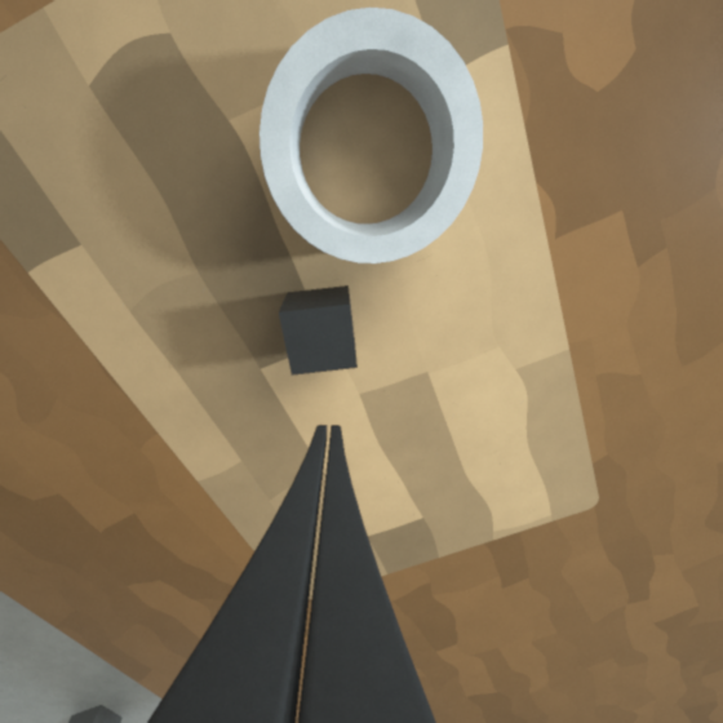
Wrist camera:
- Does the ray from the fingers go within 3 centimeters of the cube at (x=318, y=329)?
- Yes.
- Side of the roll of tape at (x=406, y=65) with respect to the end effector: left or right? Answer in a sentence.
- The lateral correction needed for the roll of tape at (x=406, y=65) is to the right.
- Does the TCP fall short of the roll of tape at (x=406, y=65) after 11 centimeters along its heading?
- No.
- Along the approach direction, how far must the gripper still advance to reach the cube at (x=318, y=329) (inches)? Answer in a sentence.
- Ignoring sideways offset, the cube at (x=318, y=329) is ahead of the fingertips along the gripper's axis by 3.1 inches.
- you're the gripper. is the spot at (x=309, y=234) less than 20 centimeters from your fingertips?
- Yes.
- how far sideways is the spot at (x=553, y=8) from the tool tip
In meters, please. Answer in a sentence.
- Centering the tool tip on the spot at (x=553, y=8) calls for a sideways translation of 0.112 meters right.
